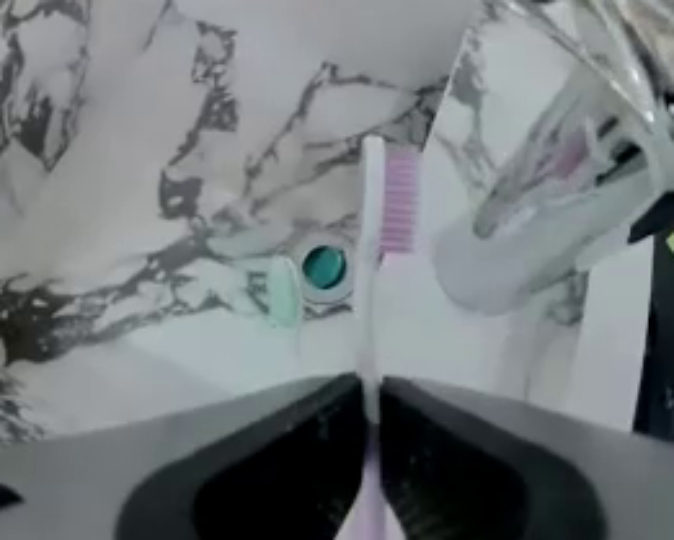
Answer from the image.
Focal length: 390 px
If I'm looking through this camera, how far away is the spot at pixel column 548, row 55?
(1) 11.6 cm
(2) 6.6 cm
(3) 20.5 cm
(3)

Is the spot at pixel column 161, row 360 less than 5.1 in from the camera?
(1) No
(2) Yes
(1)

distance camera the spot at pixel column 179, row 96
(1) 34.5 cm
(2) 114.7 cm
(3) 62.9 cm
(1)

